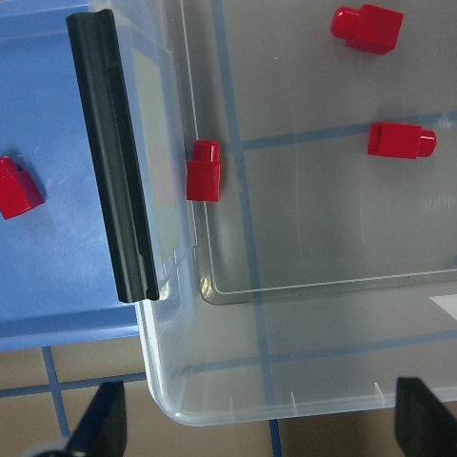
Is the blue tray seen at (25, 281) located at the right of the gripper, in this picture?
no
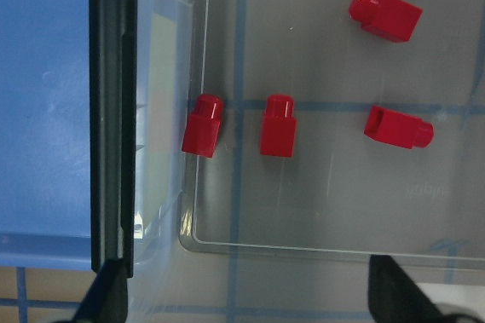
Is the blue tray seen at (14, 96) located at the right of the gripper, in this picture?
no
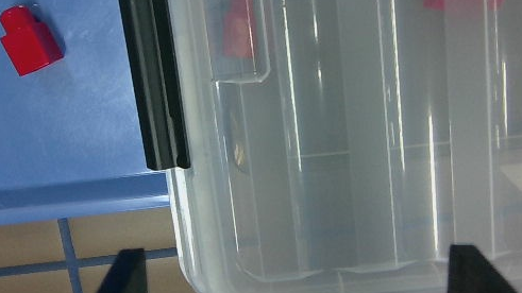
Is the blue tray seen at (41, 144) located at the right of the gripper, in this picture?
no
